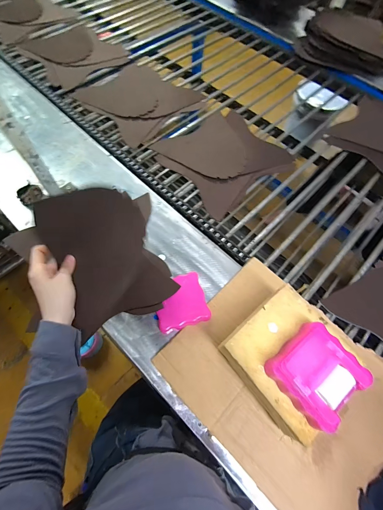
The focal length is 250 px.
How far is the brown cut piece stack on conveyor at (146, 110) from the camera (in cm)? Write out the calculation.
Opposite edges: (73, 94), (203, 98)
Actual span ≈ 43.5 cm
Span in the image = √((203 - 73)² + (98 - 94)²) = 130 px
Distance = focal length × actual span / span in the image = 250 × 43.5 / 130 = 83.7 cm
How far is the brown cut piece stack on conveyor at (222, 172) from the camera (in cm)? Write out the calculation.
Opposite edges: (204, 208), (286, 150)
Actual span ≈ 29.6 cm
Span in the image = √((286 - 204)² + (208 - 150)²) = 100 px
Distance = focal length × actual span / span in the image = 250 × 29.6 / 100 = 74.0 cm
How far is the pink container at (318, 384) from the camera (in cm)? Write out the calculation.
Opposite edges: (269, 358), (338, 428)
Actual span ≈ 14.2 cm
Span in the image = √((338 - 269)² + (428 - 358)²) = 98 px
Distance = focal length × actual span / span in the image = 250 × 14.2 / 98 = 36.2 cm
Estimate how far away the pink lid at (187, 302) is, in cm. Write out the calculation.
Opposite edges: (156, 315), (205, 298)
Actual span ≈ 10.8 cm
Span in the image = √((205 - 156)² + (315 - 298)²) = 52 px
Distance = focal length × actual span / span in the image = 250 × 10.8 / 52 = 51.9 cm
